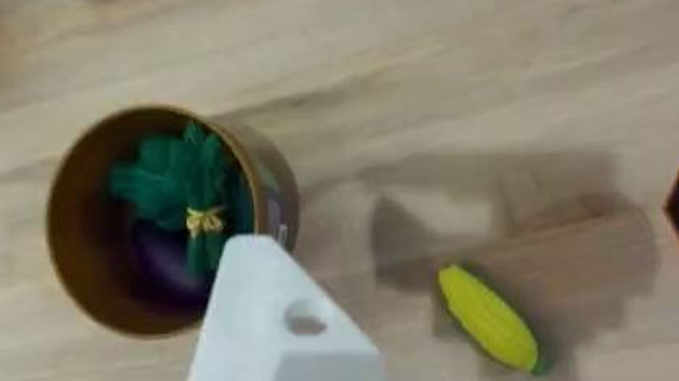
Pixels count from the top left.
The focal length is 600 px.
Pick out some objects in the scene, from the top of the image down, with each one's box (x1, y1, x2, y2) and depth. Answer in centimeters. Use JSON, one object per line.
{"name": "brown cup", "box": [46, 106, 299, 338], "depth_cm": 40.3}
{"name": "yellow toy corn", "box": [438, 263, 548, 374], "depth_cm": 39.0}

